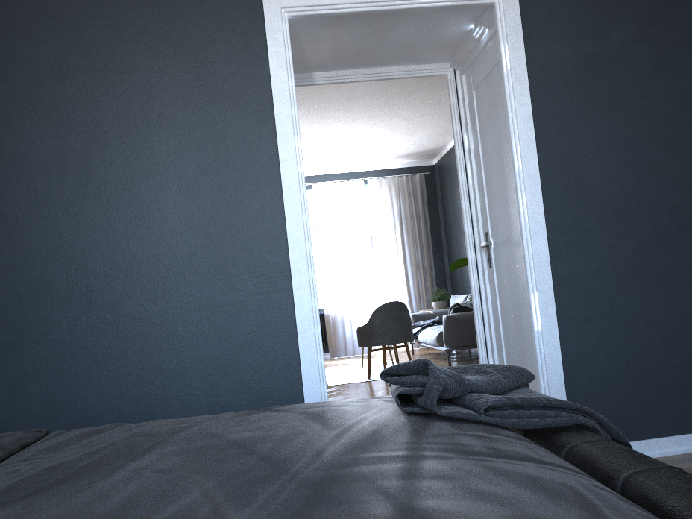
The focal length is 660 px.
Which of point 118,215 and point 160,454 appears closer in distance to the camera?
point 160,454

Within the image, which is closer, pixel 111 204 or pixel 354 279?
pixel 111 204

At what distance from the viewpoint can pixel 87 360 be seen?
2839 mm

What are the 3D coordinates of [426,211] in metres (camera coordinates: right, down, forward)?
(1.31, -0.77, 10.67)

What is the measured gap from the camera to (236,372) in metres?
2.89

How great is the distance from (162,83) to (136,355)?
1.20m

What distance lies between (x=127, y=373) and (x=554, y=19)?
2526 mm

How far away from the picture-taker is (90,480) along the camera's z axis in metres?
1.09

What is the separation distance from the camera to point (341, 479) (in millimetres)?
902

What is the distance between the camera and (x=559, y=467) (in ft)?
3.13

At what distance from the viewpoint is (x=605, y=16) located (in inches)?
124

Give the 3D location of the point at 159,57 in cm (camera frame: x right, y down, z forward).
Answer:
(-83, -89, 296)

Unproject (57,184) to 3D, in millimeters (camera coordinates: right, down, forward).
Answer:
(-1245, -323, 2884)

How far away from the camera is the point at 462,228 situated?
9.55m

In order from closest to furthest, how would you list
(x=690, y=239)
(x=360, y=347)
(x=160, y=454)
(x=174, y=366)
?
(x=160, y=454)
(x=174, y=366)
(x=690, y=239)
(x=360, y=347)

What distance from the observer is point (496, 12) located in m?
3.10

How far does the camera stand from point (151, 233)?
9.51ft

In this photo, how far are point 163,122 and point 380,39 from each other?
4.26 feet

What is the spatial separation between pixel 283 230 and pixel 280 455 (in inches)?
76.6

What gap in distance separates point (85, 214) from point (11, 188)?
1.07 feet

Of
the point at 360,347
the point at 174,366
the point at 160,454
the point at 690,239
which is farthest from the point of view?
the point at 360,347

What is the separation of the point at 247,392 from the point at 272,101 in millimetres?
1300
